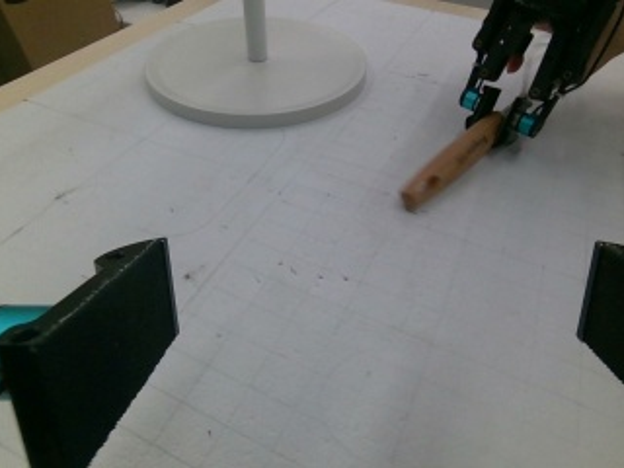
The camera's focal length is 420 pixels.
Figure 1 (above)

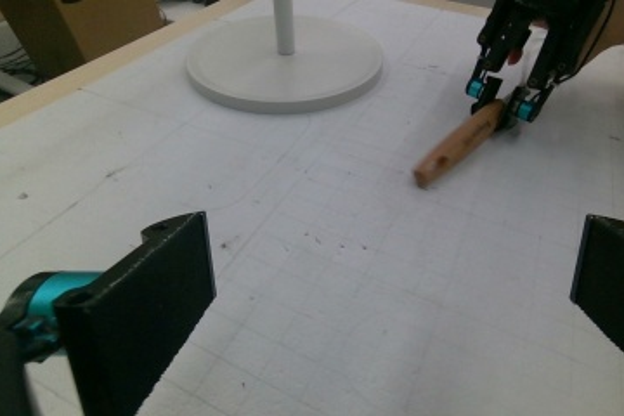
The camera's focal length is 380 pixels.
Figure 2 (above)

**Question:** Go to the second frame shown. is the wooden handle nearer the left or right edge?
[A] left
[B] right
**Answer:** [B] right

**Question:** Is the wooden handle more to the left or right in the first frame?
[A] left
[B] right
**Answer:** [B] right

